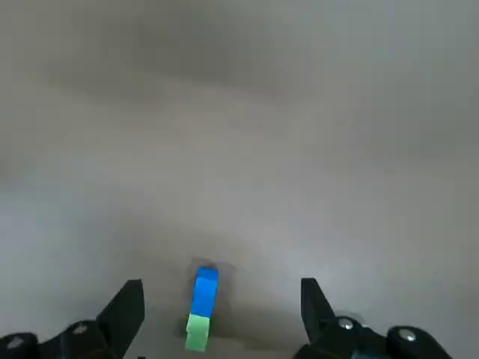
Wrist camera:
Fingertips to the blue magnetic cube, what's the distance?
10.6 centimeters
